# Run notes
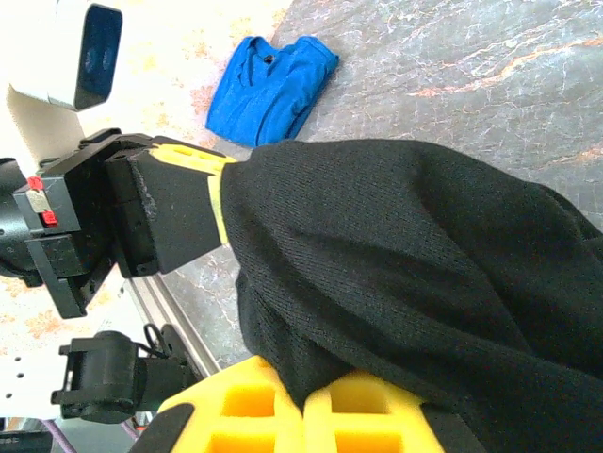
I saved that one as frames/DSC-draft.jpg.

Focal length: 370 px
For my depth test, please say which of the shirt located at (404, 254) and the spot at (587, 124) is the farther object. spot at (587, 124)
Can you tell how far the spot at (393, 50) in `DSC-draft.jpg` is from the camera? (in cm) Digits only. 43.7
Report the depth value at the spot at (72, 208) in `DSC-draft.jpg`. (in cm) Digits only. 14.2
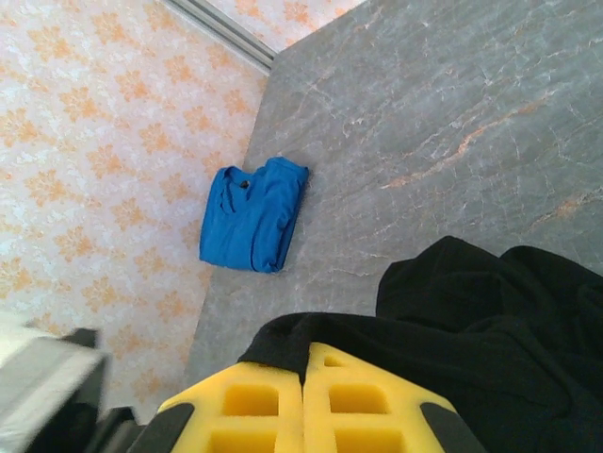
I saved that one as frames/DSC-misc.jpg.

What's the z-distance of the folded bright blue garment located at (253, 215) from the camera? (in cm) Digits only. 54.9
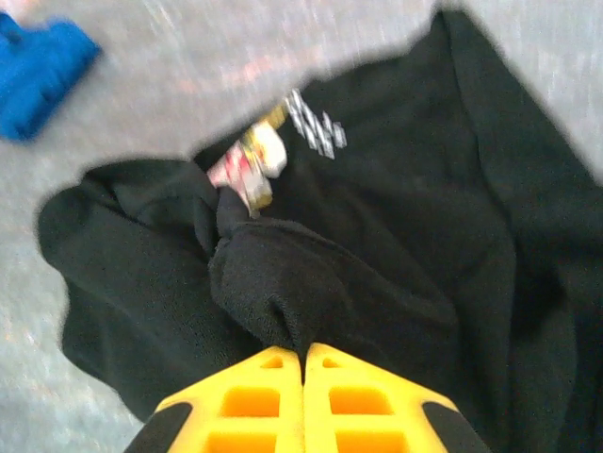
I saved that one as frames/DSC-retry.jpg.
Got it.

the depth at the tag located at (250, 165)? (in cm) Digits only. 30.1
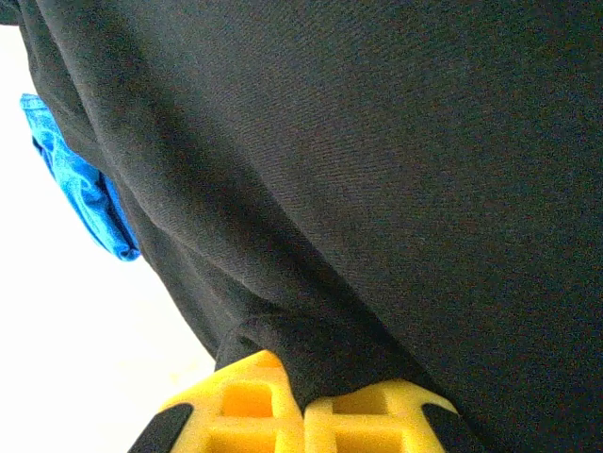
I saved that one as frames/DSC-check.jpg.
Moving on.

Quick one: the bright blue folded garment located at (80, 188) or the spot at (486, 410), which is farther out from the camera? bright blue folded garment located at (80, 188)
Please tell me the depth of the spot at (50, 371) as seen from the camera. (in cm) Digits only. 51.9
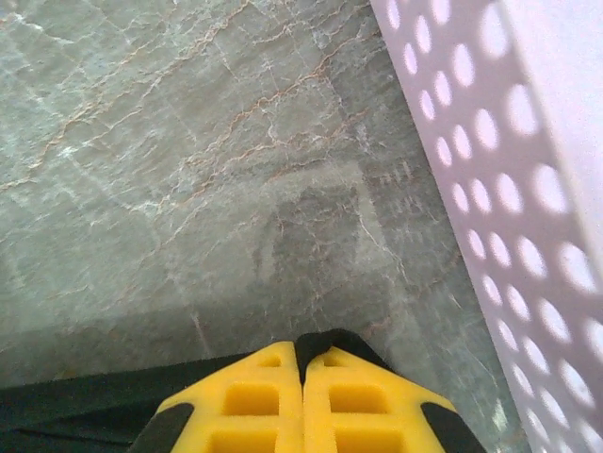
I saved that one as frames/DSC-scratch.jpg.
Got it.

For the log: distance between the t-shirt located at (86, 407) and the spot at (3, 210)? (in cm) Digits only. 7.9
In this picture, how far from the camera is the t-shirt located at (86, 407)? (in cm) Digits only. 12.6
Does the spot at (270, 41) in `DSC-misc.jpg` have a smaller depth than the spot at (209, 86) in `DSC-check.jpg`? no
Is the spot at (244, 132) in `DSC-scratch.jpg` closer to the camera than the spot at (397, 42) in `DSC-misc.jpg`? yes
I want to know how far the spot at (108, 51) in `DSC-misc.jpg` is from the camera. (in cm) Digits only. 61.1
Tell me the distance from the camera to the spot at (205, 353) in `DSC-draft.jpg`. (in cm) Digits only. 48.2
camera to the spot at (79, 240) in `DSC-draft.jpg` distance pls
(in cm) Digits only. 14.9
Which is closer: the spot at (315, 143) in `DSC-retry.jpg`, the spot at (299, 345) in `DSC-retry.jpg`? spot at (299, 345) in `DSC-retry.jpg`
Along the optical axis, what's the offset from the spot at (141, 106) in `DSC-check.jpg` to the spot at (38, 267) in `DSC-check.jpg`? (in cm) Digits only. 39.9
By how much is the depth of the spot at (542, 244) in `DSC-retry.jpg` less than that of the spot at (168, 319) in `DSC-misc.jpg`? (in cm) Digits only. 44.3
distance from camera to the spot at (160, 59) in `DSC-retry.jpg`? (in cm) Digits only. 44.3
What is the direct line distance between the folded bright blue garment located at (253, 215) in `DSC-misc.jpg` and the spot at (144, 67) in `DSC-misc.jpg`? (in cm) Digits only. 35.0
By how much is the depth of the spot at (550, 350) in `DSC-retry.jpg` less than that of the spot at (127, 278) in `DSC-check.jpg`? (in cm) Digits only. 36.8
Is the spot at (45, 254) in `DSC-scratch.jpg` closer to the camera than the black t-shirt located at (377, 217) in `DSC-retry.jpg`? yes
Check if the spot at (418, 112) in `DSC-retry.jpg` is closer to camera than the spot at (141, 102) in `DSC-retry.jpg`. yes
